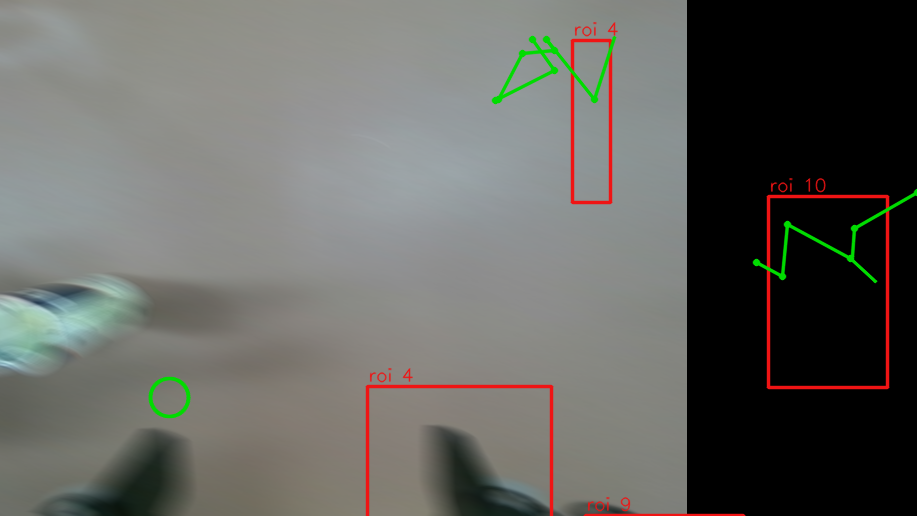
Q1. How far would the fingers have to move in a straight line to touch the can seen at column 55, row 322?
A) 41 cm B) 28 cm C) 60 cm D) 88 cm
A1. A)

